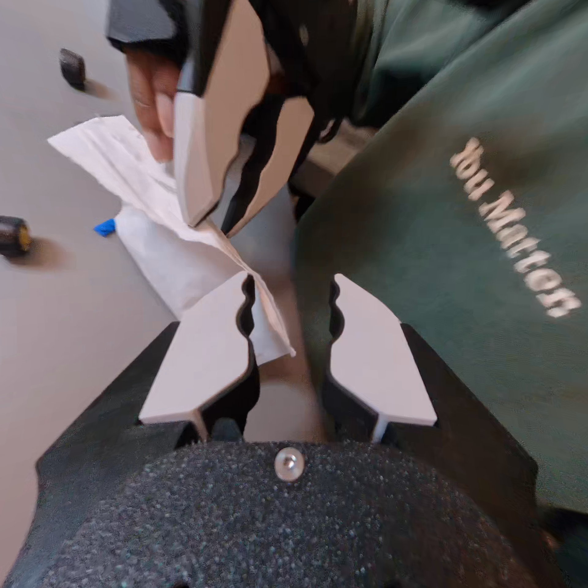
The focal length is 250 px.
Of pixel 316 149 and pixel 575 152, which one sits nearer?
pixel 575 152

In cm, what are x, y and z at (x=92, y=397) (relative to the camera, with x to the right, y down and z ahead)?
(-12.5, 6.4, 15.3)

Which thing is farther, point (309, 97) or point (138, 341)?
point (138, 341)

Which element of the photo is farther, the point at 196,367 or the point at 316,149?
the point at 316,149

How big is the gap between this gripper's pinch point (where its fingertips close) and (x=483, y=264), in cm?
12.9

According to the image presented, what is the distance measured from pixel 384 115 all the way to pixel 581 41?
18.3 centimetres

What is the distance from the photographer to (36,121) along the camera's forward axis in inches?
7.98

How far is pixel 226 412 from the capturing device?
0.067 metres

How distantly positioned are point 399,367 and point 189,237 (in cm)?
11.5

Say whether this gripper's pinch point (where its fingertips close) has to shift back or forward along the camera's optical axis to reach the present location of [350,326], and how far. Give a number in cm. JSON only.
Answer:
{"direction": "back", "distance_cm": 5.4}

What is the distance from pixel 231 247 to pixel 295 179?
1.068 ft

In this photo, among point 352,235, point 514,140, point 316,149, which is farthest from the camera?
point 316,149

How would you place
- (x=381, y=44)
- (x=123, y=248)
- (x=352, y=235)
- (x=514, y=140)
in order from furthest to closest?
(x=381, y=44) → (x=352, y=235) → (x=123, y=248) → (x=514, y=140)

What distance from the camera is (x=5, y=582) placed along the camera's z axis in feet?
0.127

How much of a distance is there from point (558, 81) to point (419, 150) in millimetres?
78

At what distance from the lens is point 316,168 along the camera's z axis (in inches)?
18.52

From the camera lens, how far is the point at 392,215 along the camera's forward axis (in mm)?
211

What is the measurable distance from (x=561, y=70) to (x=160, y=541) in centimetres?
26.8

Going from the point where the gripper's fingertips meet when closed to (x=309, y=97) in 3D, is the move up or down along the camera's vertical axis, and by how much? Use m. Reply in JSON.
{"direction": "up", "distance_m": 0.104}

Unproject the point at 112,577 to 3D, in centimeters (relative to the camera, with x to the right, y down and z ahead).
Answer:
(-2.7, 4.2, 3.6)

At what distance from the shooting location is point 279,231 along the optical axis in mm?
299

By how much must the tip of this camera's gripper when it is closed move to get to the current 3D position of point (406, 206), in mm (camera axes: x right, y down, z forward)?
(94, -63, 61)

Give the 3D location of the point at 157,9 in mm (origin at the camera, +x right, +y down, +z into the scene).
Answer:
(-52, -110, 95)

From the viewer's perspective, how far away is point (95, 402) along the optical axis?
0.209ft

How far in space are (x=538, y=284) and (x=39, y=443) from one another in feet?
0.968

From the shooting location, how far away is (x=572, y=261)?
0.443 ft

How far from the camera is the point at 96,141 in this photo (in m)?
0.132
